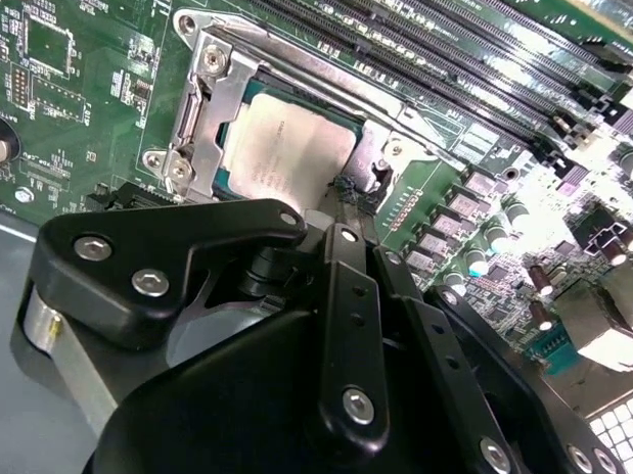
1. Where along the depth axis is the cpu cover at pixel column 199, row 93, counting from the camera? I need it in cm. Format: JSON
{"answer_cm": 14.0}
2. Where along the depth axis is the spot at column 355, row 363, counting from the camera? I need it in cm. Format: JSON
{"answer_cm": 7.1}
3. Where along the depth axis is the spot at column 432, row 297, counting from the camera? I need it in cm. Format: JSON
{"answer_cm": 12.0}
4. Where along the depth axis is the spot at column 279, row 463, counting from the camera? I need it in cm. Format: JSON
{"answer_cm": 5.8}
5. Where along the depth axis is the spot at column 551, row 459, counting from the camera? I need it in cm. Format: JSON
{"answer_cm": 7.8}
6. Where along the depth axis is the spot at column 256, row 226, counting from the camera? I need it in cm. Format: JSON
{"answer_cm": 10.0}
